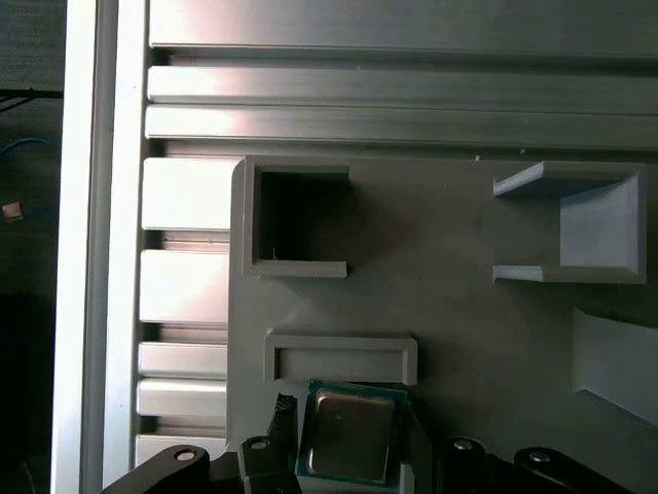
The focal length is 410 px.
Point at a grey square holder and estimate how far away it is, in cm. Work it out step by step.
Pixel: (601, 196)
Edge pixels: (568, 282), (570, 163)
Apparent size = √((570 - 568)² + (282 - 163)²) = 119 px
Physical size ≈ 3.8 cm
Depth = focal length · physical size / apparent size = 410 · 3.8 / 119 = 13.1 cm
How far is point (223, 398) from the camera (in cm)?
17.5
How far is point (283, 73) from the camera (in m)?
0.18
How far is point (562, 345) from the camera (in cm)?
16.6
